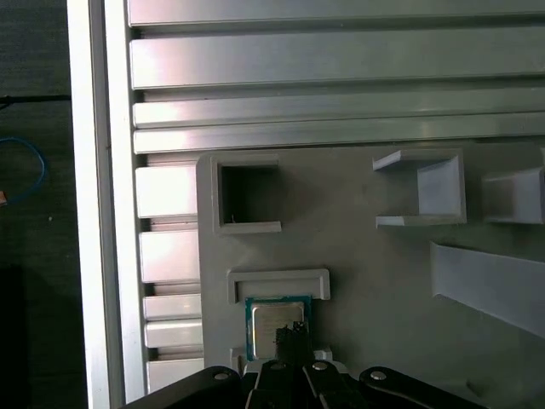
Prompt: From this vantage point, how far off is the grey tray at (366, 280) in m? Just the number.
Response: 0.205

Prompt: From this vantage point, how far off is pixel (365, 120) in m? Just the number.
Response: 0.213

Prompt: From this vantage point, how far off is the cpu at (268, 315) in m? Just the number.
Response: 0.188

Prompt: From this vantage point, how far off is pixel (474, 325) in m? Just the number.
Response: 0.208

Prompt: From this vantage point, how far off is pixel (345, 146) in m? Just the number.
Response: 0.213

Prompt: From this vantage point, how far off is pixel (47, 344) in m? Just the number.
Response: 1.028

